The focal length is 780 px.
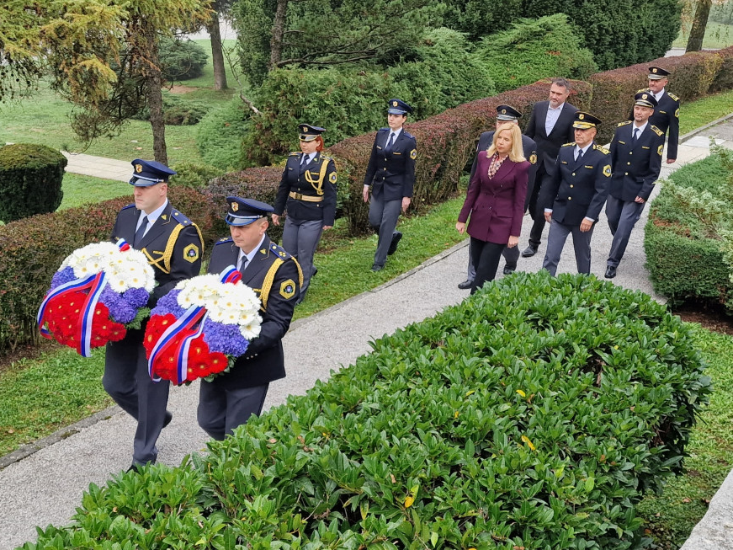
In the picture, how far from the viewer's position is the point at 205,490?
10.4ft

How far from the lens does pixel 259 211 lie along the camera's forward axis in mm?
4931

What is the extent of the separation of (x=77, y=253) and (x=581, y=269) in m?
5.79

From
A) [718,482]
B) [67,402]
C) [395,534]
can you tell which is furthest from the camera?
[67,402]

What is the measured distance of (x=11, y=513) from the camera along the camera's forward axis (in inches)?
193

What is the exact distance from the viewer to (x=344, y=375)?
425 centimetres

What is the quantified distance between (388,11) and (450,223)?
647cm

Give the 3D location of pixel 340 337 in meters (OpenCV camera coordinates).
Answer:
(-0.26, 0.63, 7.83)

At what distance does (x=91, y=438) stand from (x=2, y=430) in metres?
0.73

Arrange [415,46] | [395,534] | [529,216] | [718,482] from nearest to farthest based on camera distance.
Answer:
[395,534] < [718,482] < [529,216] < [415,46]

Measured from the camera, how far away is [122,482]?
10.3ft

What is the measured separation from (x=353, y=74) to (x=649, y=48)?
1415 centimetres

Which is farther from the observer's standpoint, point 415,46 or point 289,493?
point 415,46

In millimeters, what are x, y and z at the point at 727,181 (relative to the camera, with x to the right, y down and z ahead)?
(2479, -642, 5378)

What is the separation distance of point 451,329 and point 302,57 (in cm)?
1296

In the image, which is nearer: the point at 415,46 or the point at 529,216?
the point at 529,216

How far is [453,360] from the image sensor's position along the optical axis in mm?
4360

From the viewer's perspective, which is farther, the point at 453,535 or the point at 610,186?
the point at 610,186

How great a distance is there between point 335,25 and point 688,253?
33.7ft

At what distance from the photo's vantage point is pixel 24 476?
5305 mm

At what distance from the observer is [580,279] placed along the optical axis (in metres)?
5.62

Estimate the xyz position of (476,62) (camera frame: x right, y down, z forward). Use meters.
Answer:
(2.60, -5.00, 18.34)

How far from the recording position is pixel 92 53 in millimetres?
12093
